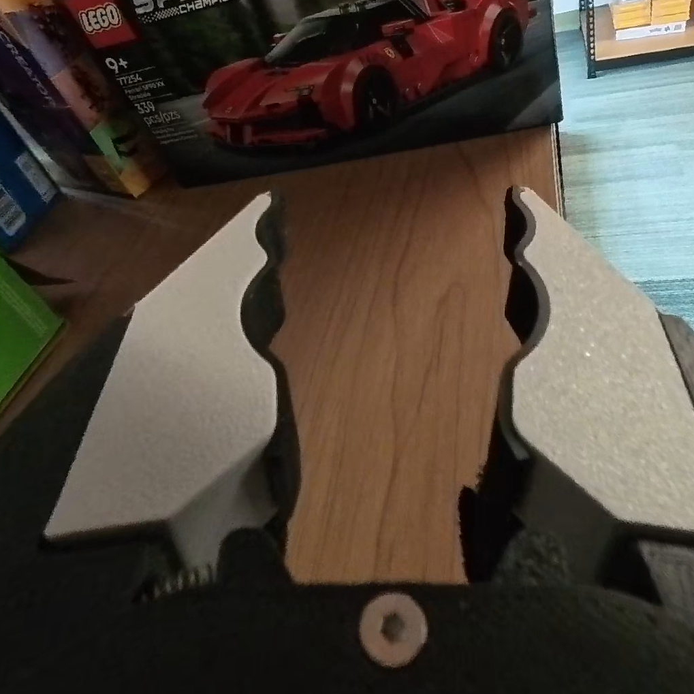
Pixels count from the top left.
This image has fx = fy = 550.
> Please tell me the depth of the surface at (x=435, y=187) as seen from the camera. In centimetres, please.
29.1 cm
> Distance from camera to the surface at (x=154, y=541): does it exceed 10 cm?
no
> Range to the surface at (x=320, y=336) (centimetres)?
25.2 cm
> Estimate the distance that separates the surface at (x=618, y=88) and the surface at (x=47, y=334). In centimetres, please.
266.6 cm
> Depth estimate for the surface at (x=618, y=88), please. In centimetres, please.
224.5 cm
